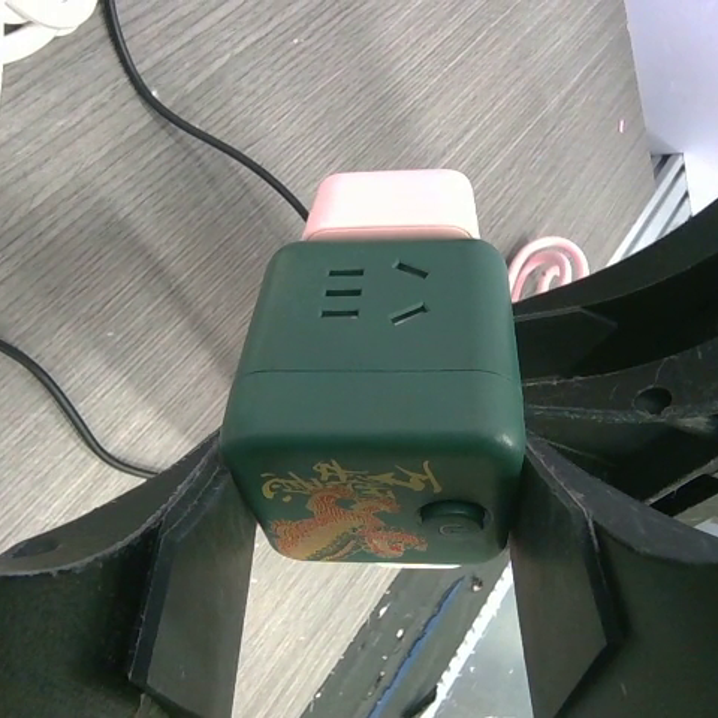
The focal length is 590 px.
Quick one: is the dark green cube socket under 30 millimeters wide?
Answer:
No
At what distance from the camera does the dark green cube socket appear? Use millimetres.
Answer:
100 millimeters
